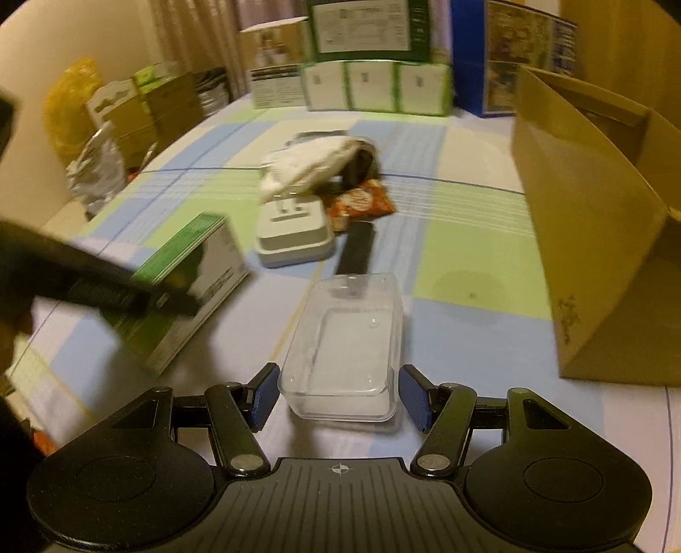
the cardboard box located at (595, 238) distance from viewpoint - 0.136 m.
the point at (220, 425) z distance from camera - 0.071 m.
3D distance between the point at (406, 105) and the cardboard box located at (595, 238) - 0.436 m.
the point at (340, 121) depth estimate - 0.471 m.
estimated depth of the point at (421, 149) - 0.381 m.
